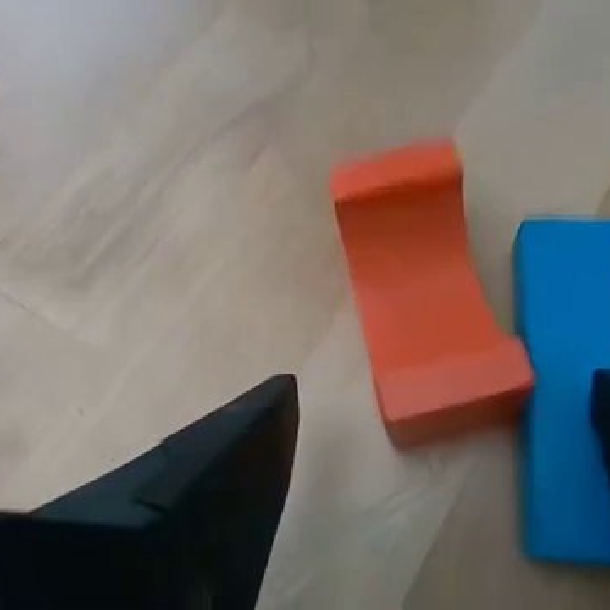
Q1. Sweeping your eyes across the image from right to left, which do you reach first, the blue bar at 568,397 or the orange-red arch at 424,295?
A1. the blue bar

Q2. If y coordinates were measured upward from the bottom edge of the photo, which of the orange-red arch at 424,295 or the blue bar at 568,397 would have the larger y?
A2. the orange-red arch

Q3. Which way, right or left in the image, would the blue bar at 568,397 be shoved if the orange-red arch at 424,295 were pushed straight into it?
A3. right

